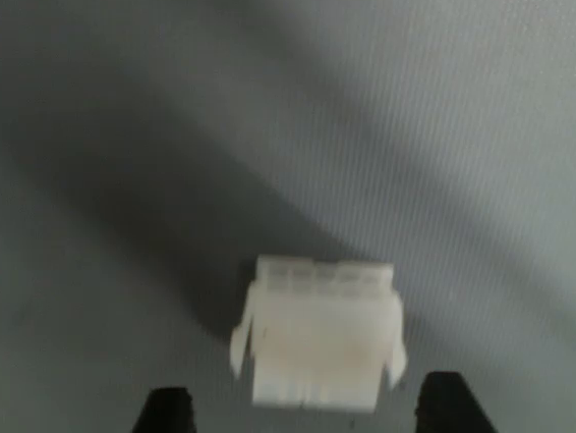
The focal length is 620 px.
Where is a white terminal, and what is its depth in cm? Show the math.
Position in the image: (319, 337)
Edge pixels: (315, 408), (324, 262)
Size in the image = √((324 - 315)² + (408 - 262)²) = 146 px
Physical size ≈ 2.7 cm
Depth = focal length · physical size / size in the image = 620 · 2.7 / 146 = 11.5 cm
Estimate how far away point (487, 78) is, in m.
0.096
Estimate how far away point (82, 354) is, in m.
0.123
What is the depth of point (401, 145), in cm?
10.1
